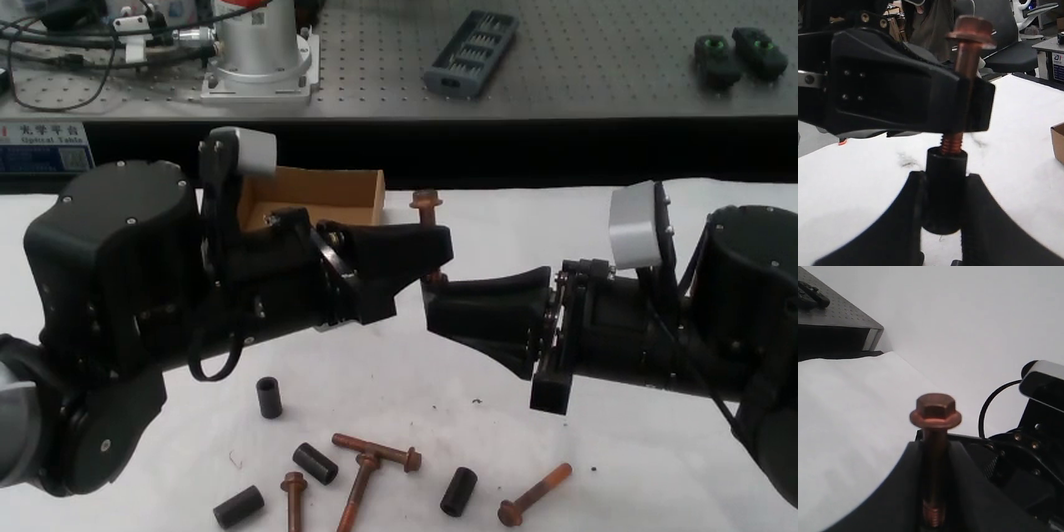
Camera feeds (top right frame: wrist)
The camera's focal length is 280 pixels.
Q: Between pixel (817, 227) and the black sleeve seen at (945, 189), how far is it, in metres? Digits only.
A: 0.388
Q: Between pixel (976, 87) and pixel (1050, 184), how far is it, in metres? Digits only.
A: 0.292
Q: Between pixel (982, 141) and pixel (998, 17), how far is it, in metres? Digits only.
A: 1.815
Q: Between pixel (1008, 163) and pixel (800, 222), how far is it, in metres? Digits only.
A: 0.341
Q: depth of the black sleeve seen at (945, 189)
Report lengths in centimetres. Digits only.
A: 10.9
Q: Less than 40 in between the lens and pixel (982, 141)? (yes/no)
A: Yes.
